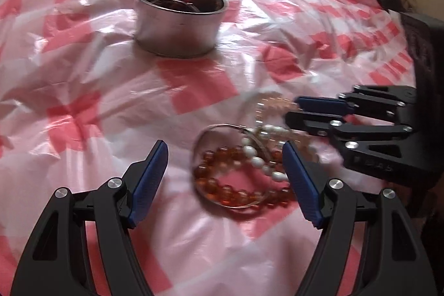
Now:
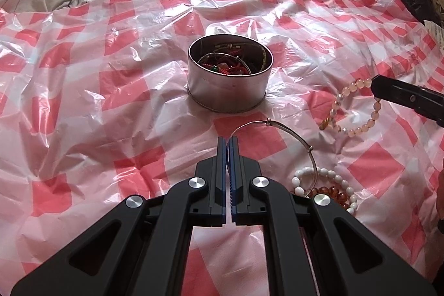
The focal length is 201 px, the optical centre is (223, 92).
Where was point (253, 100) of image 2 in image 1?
[202, 45]
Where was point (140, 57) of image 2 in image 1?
[88, 3]
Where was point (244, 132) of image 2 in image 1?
[191, 74]
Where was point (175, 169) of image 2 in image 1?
[109, 112]
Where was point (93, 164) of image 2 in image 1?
[26, 111]
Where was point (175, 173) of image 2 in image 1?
[108, 117]
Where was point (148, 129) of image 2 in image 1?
[86, 71]
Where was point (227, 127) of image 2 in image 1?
[171, 69]
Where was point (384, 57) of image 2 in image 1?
[345, 30]
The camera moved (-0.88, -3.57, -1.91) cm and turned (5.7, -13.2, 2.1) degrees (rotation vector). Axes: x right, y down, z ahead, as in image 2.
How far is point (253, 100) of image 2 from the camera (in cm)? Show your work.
Match in image 1: (202, 45)
Lens distortion: small
Without the rotation = (202, 45) rotated by (-5.7, 13.2, -2.1) degrees = (247, 66)
Shift in y = 66 − 100 = -34 px
Pixels from centre = 66 − 92 = -26 px
Depth = (focal length × move down − pixels from centre × move ahead) ÷ shift = (201 × (-3.57) − (-26) × (-1.91)) ÷ (-34) = (-717.57 − 49.66) ÷ (-34) = -767.23 ÷ (-34) = 22.6 cm
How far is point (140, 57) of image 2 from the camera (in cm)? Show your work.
Match in image 1: (88, 3)
Lens distortion: too large to triangulate
Depth by eye ≈ 23.9 cm
